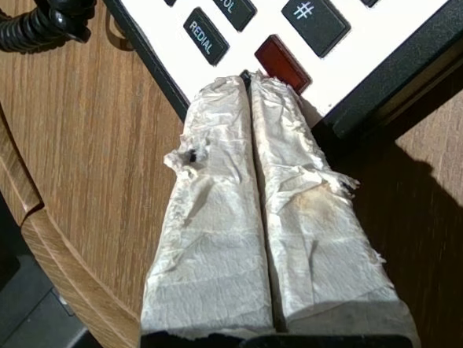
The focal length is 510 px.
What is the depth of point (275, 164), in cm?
9.3
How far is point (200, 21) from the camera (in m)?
0.13
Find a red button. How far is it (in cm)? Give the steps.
Position in the image: (273, 55)
Edges: (262, 43), (301, 91)
Size in pixels = √((301 - 262)² + (91 - 43)²) = 62 px
Physical size ≈ 1.5 cm
Distance from the camera = focal length · physical size / size in pixels = 510 · 1.5 / 62 = 12.3 cm
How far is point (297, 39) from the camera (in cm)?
11.4
